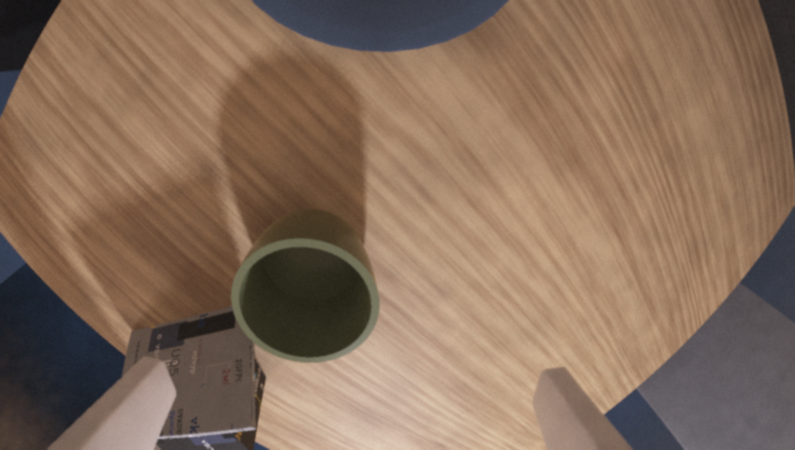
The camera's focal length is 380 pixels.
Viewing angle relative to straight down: 23°
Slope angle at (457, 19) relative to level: 16°
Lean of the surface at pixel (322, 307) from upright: 9°
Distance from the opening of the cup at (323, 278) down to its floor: 6.1 cm
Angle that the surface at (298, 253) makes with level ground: 0°
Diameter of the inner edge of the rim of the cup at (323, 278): 8.1 cm
